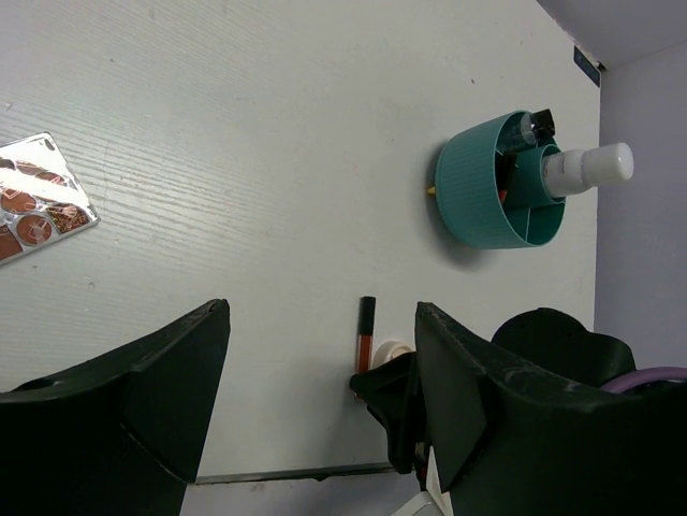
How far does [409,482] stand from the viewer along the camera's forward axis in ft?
1.47

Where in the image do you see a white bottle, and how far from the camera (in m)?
(585, 167), 0.392 m

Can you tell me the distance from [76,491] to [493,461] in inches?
2.78

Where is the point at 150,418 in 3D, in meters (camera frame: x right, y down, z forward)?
(-0.039, 0.033, 0.089)

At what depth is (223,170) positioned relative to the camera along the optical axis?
1.146 ft

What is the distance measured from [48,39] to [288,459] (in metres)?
0.37

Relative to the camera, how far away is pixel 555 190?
16.55 inches

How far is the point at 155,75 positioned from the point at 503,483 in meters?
0.35

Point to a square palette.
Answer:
(32, 199)

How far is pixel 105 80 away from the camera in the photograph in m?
0.30

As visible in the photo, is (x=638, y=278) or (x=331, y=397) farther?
(x=638, y=278)

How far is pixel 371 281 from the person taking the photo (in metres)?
0.44

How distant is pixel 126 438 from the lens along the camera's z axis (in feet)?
0.26

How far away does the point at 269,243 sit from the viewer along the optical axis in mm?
371

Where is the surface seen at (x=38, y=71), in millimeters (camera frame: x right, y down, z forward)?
(-197, -126, 277)

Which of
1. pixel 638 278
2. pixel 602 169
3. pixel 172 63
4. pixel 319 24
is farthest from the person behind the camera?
pixel 638 278

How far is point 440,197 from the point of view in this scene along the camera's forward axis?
18.68 inches

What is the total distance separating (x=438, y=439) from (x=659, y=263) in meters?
0.80

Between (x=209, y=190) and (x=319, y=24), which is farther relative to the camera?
(x=319, y=24)
